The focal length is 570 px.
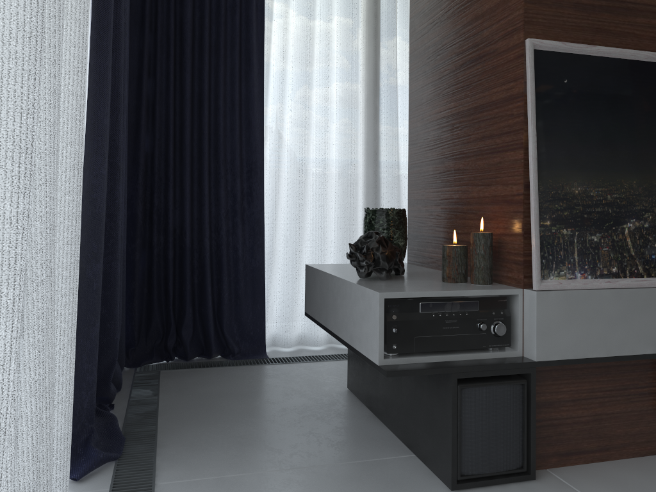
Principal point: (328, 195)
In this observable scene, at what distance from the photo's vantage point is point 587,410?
5.33ft

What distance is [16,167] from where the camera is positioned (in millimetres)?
772

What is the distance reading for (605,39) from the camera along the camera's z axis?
5.50 ft

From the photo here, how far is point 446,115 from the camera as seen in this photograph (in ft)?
6.69

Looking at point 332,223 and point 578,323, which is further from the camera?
point 332,223

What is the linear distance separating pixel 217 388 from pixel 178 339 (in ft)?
1.80

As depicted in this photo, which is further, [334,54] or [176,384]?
[334,54]

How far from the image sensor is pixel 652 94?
1.70 metres

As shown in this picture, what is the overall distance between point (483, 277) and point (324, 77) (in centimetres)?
168

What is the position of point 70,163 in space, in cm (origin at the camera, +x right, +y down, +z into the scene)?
(-57, -7, 126)

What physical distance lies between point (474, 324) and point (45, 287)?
107cm

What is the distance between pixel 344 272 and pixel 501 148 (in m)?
0.67

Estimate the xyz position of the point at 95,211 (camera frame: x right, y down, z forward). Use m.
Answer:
(-0.67, 0.05, 1.63)

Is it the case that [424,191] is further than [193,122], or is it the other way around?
[193,122]

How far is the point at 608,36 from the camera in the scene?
168 cm

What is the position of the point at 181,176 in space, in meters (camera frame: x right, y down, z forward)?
(-0.70, -0.09, 2.72)

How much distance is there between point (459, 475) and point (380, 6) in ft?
8.01

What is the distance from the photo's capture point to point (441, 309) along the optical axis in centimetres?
152

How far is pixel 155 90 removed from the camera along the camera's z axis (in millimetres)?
2668

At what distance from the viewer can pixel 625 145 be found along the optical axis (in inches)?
65.4

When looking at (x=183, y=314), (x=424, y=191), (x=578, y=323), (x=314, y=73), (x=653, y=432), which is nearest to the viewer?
(x=578, y=323)

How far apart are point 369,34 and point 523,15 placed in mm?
1572

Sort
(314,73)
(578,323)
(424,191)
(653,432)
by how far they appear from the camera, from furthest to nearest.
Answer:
1. (314,73)
2. (424,191)
3. (653,432)
4. (578,323)
